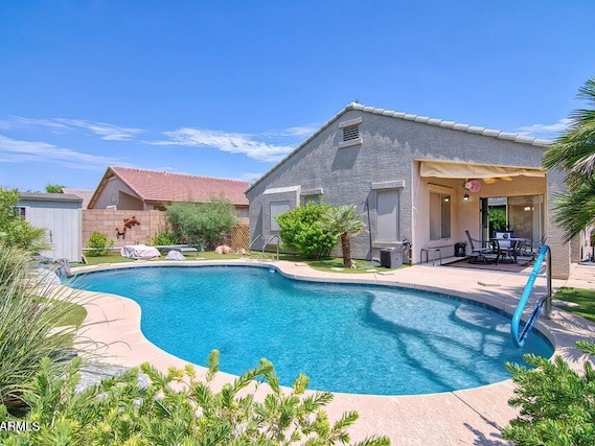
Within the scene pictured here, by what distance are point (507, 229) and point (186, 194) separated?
24.2m

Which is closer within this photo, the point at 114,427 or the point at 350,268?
the point at 114,427

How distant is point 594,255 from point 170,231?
80.1 feet

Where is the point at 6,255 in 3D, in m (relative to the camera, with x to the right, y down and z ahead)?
(-4.22, 0.47, 4.62)

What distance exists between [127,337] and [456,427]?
518 centimetres

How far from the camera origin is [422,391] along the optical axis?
470 cm

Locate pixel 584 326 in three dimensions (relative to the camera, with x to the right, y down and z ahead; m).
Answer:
(5.27, 1.91, 5.77)

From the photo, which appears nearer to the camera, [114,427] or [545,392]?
[114,427]

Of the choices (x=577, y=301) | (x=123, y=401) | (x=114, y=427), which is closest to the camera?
(x=114, y=427)

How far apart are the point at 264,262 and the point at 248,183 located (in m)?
21.2

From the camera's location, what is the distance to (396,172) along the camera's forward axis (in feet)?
47.2

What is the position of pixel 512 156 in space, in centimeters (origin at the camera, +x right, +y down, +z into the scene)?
(756, -235, 1102)

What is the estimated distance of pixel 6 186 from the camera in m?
8.86

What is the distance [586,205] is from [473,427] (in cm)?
507

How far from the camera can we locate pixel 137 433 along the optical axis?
1.65 metres

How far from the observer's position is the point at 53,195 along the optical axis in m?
15.0

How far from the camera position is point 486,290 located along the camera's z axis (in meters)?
8.92

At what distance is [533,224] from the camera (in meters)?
19.2

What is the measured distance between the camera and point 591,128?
5.66 meters

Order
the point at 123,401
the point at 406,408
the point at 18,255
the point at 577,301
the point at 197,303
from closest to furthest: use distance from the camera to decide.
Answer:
the point at 123,401 < the point at 406,408 < the point at 18,255 < the point at 577,301 < the point at 197,303

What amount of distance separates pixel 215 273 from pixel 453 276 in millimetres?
10219

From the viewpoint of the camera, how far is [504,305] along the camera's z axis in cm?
752

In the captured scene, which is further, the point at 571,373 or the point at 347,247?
the point at 347,247
